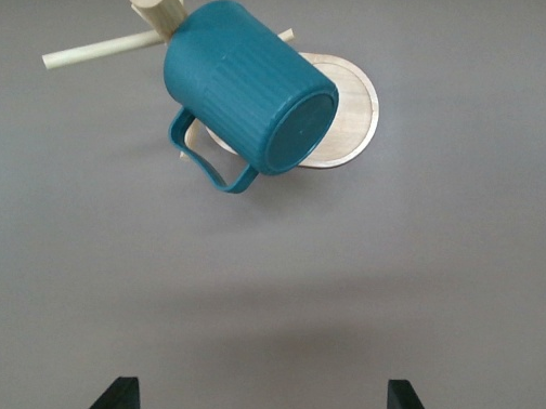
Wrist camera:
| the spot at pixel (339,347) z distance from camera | 526 mm |
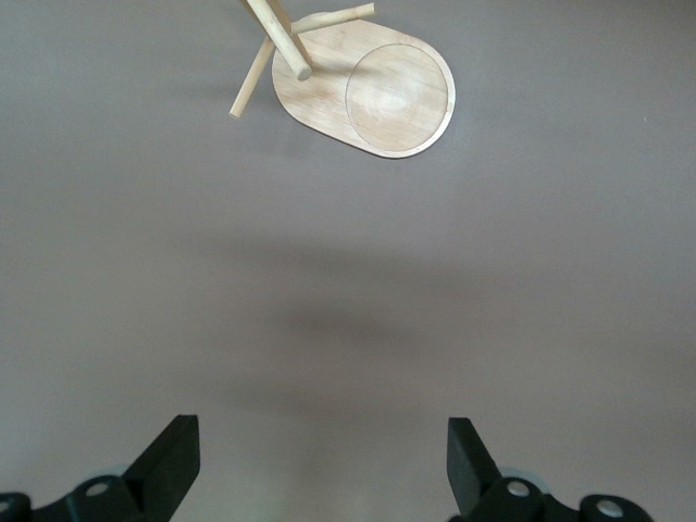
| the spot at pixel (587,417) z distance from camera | 569 mm |
